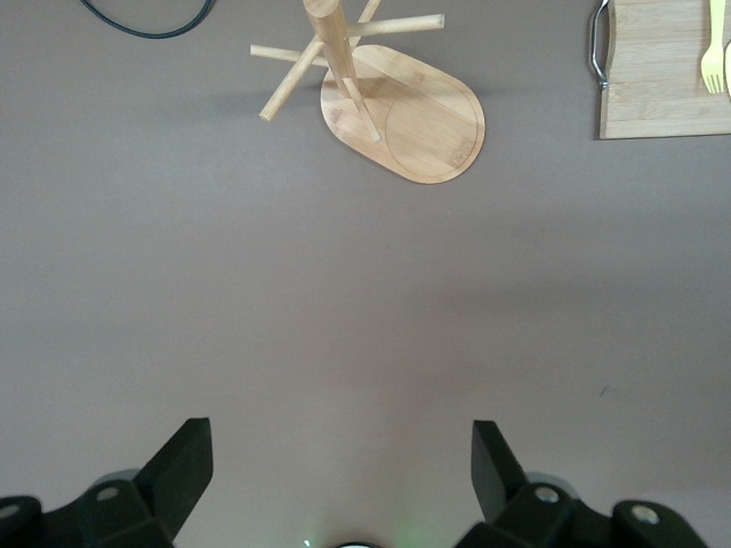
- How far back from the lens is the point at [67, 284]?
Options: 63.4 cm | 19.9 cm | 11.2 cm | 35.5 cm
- 63.4 cm
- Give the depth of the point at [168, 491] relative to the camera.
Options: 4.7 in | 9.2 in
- 4.7 in
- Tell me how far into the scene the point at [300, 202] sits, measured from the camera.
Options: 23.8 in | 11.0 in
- 23.8 in
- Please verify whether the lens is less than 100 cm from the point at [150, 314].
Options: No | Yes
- Yes
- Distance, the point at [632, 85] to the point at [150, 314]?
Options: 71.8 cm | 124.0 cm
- 71.8 cm
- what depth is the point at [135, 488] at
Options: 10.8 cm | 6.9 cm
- 10.8 cm
